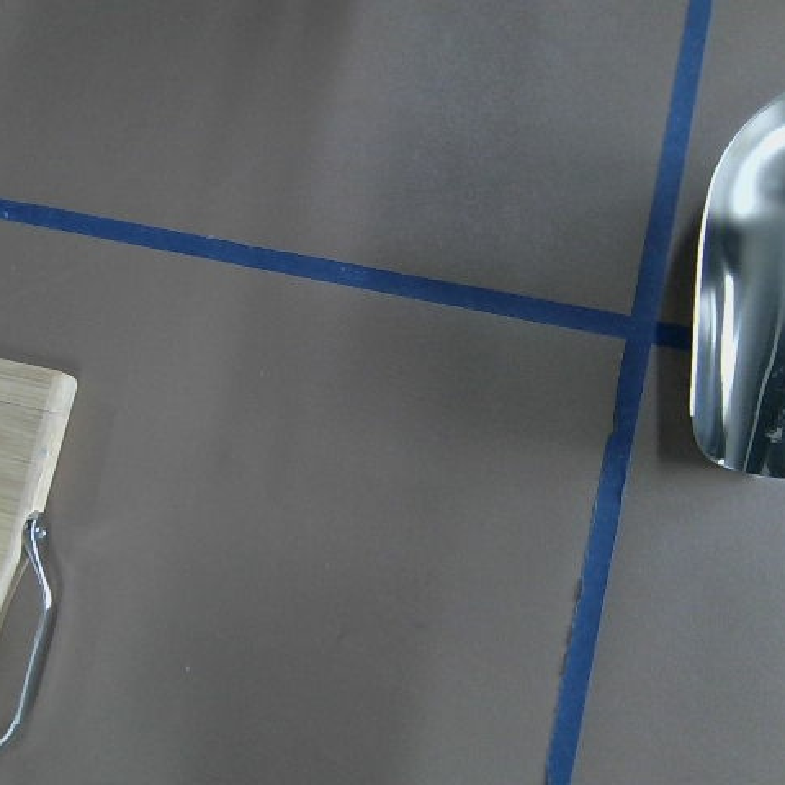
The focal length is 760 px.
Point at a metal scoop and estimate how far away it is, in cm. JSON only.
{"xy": [751, 313], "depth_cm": 29.4}
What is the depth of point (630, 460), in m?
0.310
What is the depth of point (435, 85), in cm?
34.3
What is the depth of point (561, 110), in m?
0.334
